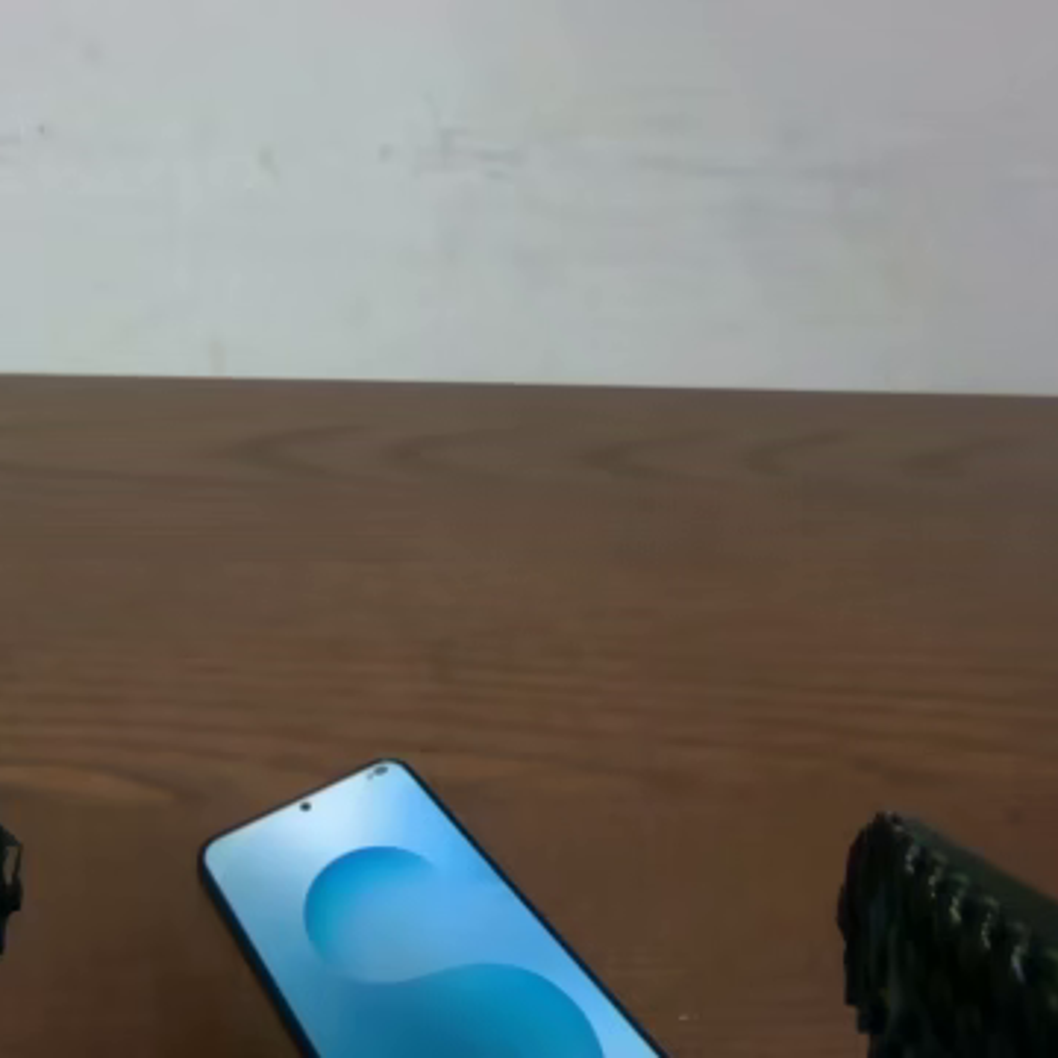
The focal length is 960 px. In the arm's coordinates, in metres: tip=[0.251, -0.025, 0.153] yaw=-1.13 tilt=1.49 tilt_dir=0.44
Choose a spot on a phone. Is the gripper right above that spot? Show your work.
Phone: pixel (409, 959)
Going straight down, the gripper lands: below the image
Offset right in the image ≈ 0.005 m
Offset up in the image ≈ 0.100 m
Image right, in the arm's axes = (cos(yaw), sin(yaw)) = (cos(-1.13), sin(-1.13)) = (0.427, -0.904)
Image up, in the arm's axes = (-sin(yaw), cos(yaw)) = (0.904, 0.427)
Move = offset right × image right + offset up × image up = 0.005 × (0.427, -0.904) + 0.100 × (0.904, 0.427) = (0.093, 0.038) m
Target = tip + move = (0.251, -0.025) + (0.093, 0.038) = (0.344, 0.013) m
Length of the move = √(0.093² + 0.038²) = 0.100 m
Lined up (within 0.02 m)? 0.100 ≥ 0.02, so no
